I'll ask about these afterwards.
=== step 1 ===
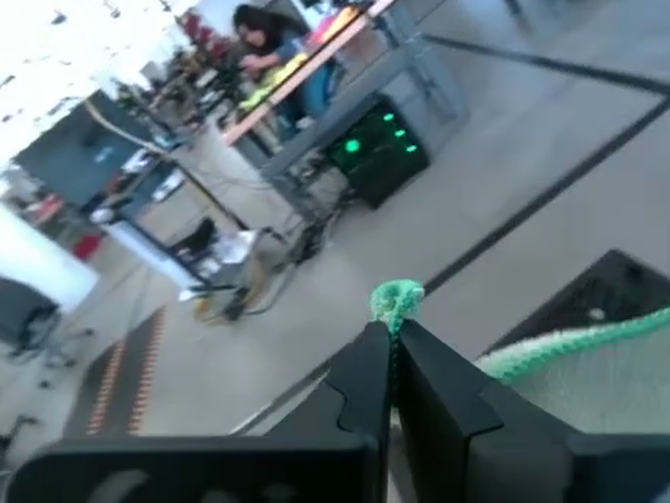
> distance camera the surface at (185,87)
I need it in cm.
317
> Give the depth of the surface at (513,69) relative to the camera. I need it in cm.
284
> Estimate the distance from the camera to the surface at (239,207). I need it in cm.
363
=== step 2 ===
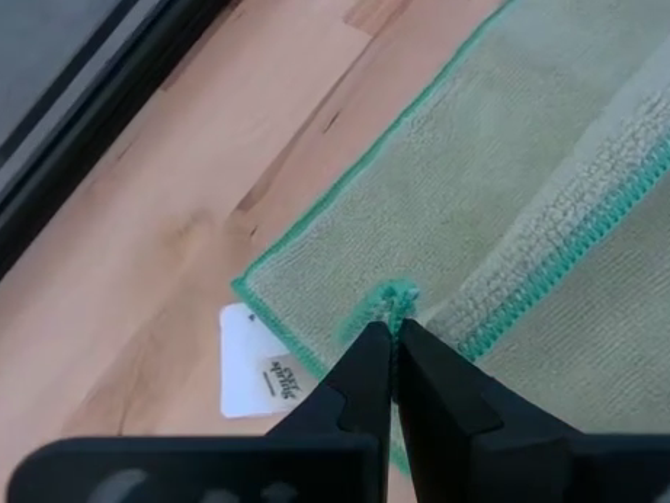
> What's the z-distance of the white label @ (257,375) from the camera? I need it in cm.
21
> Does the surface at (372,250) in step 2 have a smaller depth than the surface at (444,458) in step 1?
no
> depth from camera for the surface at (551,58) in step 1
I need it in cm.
264
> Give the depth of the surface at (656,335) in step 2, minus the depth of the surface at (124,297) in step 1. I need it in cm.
-447
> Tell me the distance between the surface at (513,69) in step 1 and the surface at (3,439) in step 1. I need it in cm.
467
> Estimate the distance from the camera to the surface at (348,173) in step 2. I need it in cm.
22
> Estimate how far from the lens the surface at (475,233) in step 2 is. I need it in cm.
20
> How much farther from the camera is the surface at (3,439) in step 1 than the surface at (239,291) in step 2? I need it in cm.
356
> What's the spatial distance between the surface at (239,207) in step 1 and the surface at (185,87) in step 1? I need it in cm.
92
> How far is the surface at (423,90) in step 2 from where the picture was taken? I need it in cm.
22
